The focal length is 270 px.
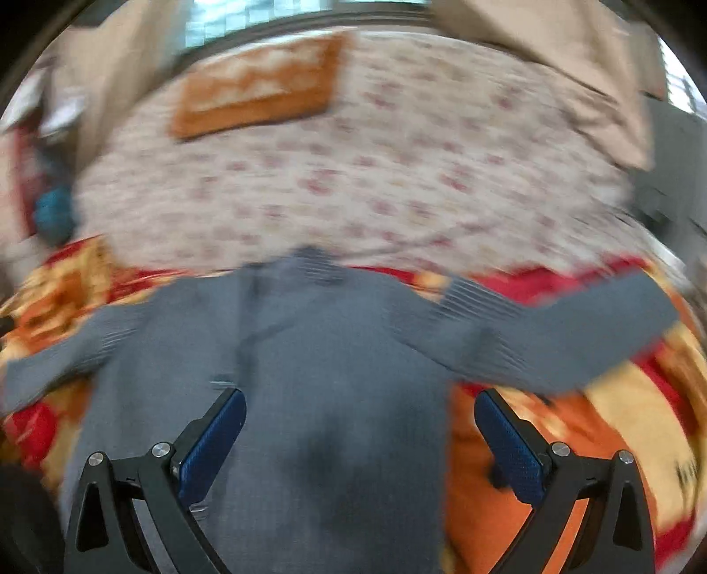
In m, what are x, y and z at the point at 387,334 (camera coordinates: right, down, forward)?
(0.034, 0.023, 0.292)

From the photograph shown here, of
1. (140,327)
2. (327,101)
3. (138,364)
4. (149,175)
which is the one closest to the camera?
(138,364)

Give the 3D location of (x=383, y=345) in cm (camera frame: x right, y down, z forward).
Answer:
(2.8, 3.3, 27.8)

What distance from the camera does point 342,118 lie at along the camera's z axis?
1.392 ft

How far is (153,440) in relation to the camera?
0.596 feet

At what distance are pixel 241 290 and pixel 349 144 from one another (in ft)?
1.10

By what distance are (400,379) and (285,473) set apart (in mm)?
127

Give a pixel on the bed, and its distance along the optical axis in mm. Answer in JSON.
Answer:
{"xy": [398, 177], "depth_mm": 447}

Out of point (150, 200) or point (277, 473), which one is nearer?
point (277, 473)

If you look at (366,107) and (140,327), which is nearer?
(140,327)

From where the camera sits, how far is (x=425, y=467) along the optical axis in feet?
0.55

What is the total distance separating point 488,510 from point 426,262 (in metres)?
0.39

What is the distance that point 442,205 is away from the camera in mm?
436

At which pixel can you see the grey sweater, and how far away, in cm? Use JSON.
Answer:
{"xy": [336, 398], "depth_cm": 23.4}

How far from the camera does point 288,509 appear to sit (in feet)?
0.50

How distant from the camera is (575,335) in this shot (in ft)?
0.86

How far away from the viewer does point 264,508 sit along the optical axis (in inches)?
5.99

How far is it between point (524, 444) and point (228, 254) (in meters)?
0.54

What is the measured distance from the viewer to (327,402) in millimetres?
230
